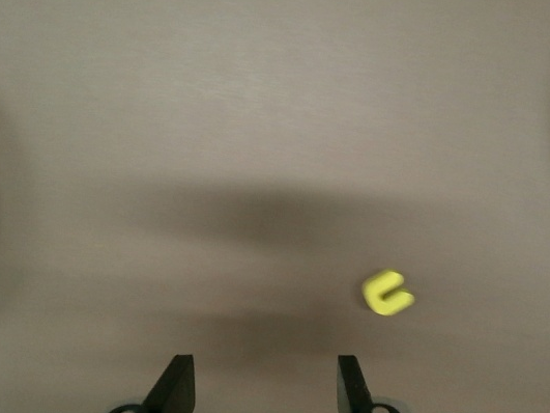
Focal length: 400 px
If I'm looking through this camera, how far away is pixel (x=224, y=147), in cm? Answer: Approximately 22.9 centimeters.
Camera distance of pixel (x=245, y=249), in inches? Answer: Approximately 9.4 inches.
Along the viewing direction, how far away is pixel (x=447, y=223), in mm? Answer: Approximately 236 millimeters.
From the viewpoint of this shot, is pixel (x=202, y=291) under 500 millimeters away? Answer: Yes.
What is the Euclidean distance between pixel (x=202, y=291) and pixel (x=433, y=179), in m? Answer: Approximately 0.152 meters.
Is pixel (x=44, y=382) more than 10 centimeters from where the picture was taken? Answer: Yes.
